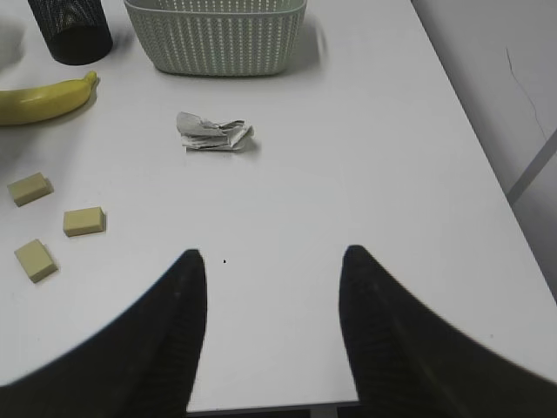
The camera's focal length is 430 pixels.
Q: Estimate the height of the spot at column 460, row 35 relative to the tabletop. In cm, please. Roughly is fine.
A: 2 centimeters.
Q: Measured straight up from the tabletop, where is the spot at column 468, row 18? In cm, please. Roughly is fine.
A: 4 centimeters.
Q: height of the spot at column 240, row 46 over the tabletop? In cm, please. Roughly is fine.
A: 5 centimeters.
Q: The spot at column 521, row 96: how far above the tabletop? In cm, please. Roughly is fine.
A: 4 centimeters.
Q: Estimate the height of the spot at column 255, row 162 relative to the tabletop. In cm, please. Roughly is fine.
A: 0 centimeters.
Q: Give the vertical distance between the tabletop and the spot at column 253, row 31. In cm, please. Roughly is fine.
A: 7 centimeters.
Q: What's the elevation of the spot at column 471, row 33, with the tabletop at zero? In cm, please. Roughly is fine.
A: 4 centimeters.
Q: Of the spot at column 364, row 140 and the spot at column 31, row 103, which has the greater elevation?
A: The spot at column 31, row 103.
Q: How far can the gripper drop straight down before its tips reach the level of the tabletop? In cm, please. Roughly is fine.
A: 22 centimeters.
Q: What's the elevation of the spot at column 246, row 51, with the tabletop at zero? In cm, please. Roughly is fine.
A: 4 centimeters.
